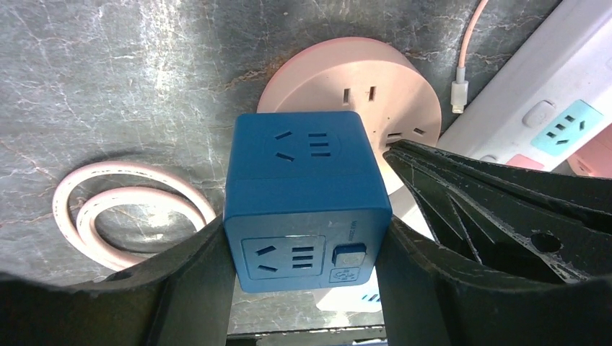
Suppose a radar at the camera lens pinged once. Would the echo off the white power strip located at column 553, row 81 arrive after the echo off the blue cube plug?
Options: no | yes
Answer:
yes
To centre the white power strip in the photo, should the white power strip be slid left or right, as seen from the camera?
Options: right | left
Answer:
left
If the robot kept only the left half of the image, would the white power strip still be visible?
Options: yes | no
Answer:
no
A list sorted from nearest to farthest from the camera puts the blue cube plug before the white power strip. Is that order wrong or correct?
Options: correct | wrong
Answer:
correct
